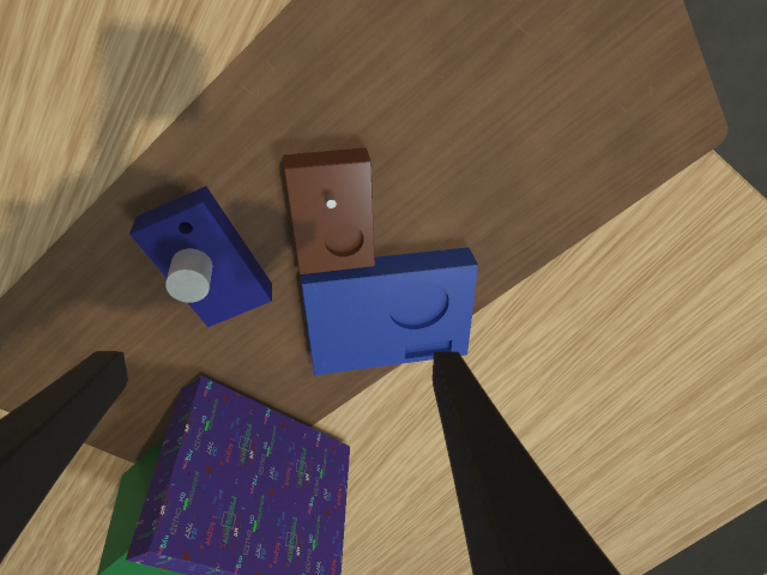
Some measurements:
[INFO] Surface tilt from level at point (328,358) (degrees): 0°
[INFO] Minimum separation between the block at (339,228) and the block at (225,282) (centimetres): 2.6 cm
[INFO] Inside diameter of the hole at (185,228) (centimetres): 0.8 cm
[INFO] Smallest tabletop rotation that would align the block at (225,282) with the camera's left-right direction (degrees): 69°
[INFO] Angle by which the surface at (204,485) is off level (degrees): 75°
